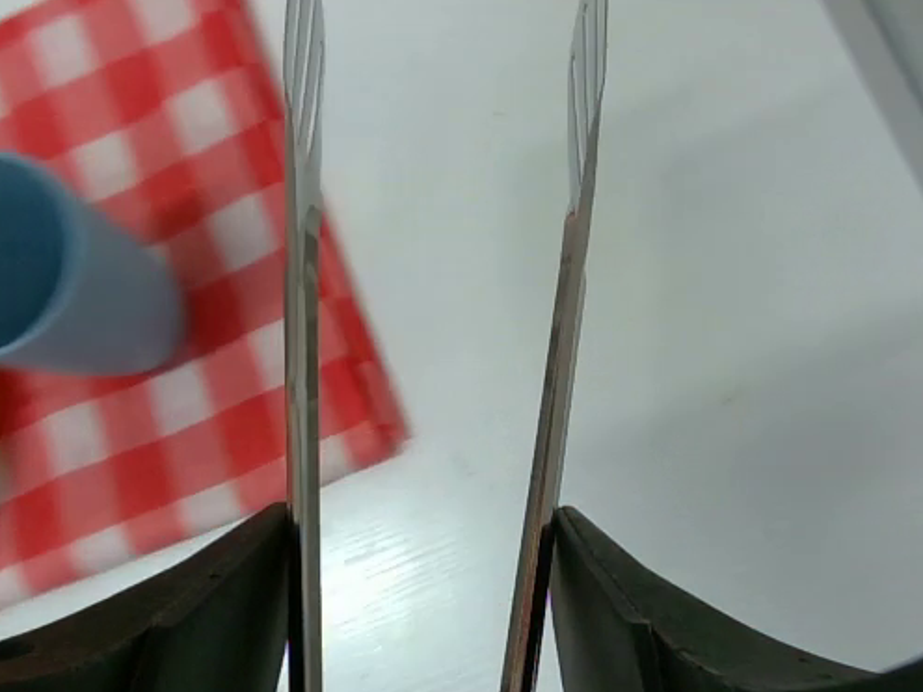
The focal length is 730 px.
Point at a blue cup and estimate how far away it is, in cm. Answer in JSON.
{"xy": [13, 276], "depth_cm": 31.0}
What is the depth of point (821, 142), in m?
0.324
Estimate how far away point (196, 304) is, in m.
0.355
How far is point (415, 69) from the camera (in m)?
0.355
